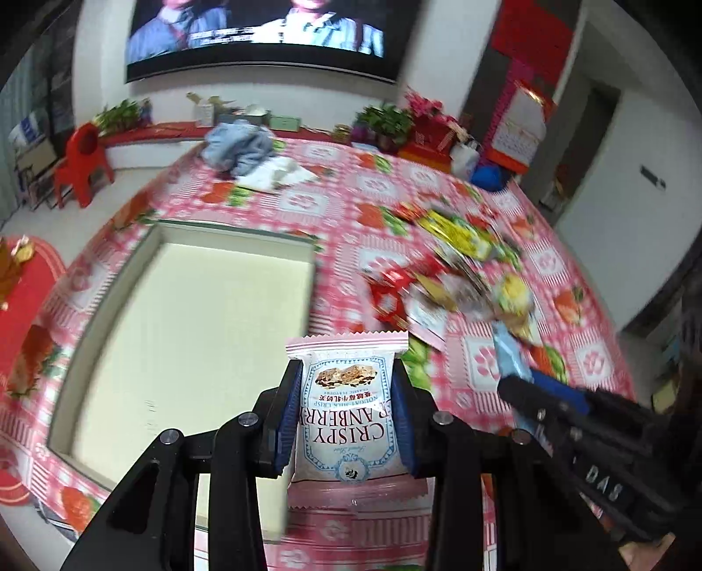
Prompt: Given 200 mm, is the pink-and-white cranberry crisp packet at [349, 409] nearer the camera than that? Answer yes or no.
Response: Yes.

Prompt: Of the pink checked tablecloth at [334, 202] and the point at [389, 112], which is a longer way from the camera? Tell me briefly.
Response: The point at [389, 112], by depth.

Prompt: Depth of the open box at [132, 272] from the viewer? Tell me briefly.
Response: 231 mm from the camera.

Prompt: closer one? the point at [385, 96] / the point at [433, 330]
Tell me briefly.
Response: That would be the point at [433, 330].

Prompt: Is the point at [176, 136] less than 3000 mm away from where the picture was taken? Answer yes or no.
Response: Yes.

Prompt: At what distance from the camera does the point at [149, 345] appear? Tell me briefly.
Response: The point at [149, 345] sits about 202 mm away.

Prompt: Tell me how far into the scene the point at [433, 171] sits, measured from the camera. Tell me briefly.
Response: 624 mm from the camera.

Prompt: Now find how far the open box at [132, 272] is from the pink-and-white cranberry crisp packet at [349, 409]. Tell me briefly.
Response: Approximately 282 mm.

